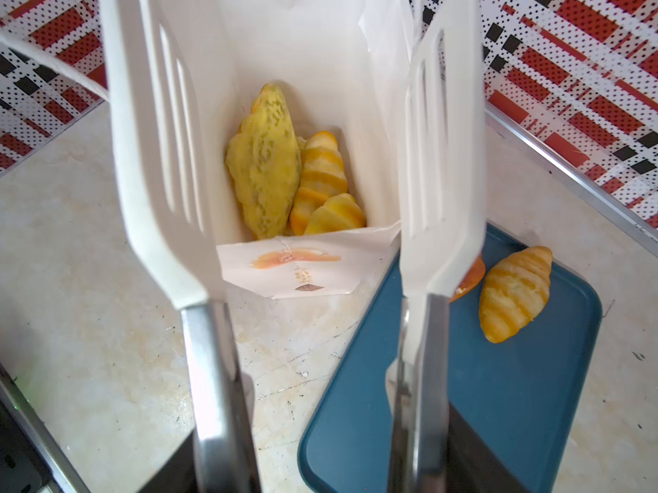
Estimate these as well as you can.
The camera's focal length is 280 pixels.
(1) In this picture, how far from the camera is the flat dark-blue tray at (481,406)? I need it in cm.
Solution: 34.4 cm
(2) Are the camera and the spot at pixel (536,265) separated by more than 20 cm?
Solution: Yes
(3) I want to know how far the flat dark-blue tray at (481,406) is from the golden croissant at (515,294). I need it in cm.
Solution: 13.4 cm
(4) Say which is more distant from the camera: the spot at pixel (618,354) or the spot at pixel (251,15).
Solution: The spot at pixel (618,354)
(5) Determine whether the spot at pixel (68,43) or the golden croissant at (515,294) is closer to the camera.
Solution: The golden croissant at (515,294)
